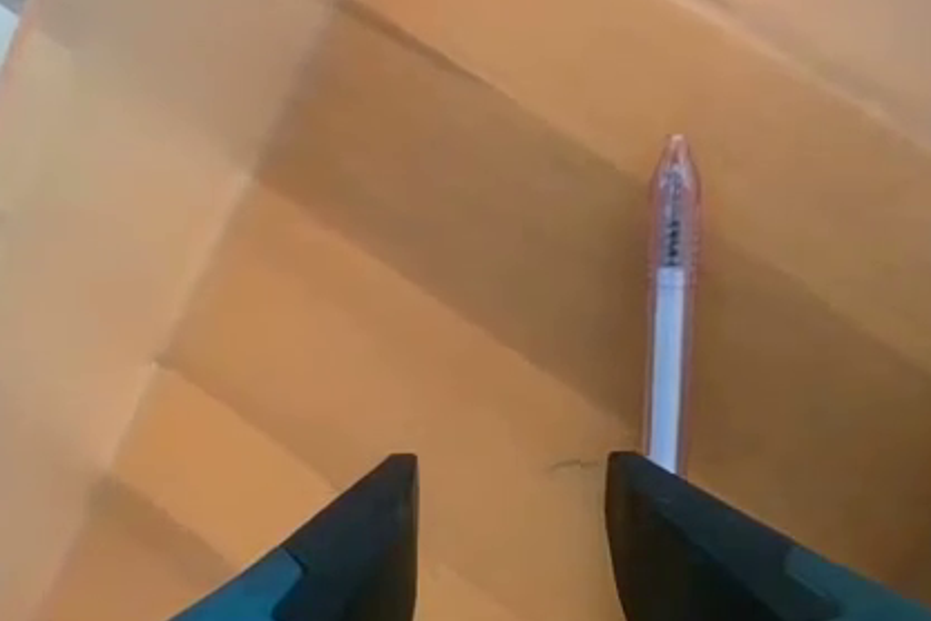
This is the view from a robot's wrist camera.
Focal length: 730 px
[request] whats the distance to the pen at pixel (666, 311) from the gripper fingers
[reply] 2.3 in
[request] Do we move right or left to line up with the orange bin at pixel (170, 291)?
[reply] left
[request] Would the hand remain short of the orange bin at pixel (170, 291) following a 4.1 in forward move along its axis? (yes/no)
[reply] no
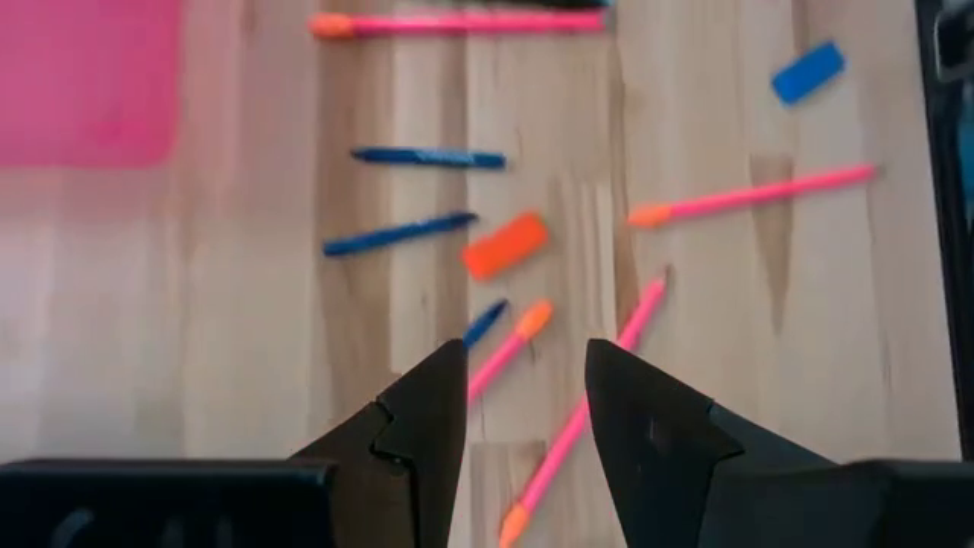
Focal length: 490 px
[request] whats the distance to the orange eraser at pixel (506, 245) from the gripper fingers
[reply] 7.3 in
